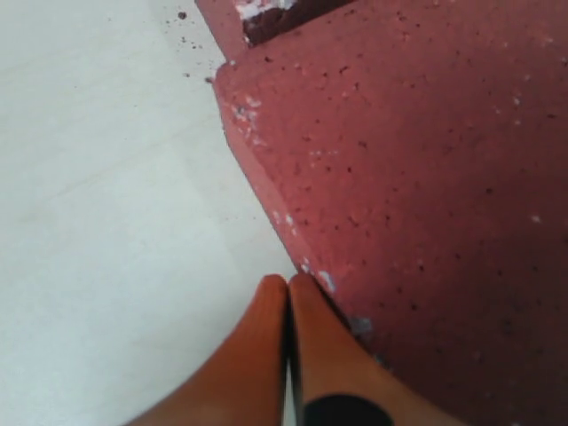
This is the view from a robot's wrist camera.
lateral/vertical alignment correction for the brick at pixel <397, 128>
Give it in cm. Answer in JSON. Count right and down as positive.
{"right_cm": 2.6, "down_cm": -4.9}
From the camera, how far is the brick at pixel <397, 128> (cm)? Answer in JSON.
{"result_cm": 10.5}
